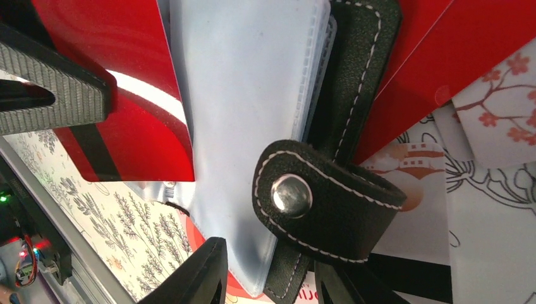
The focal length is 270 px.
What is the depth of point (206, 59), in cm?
8.7
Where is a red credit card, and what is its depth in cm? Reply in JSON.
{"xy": [483, 28], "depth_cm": 5.5}
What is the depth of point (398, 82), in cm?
6.6
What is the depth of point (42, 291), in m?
0.387
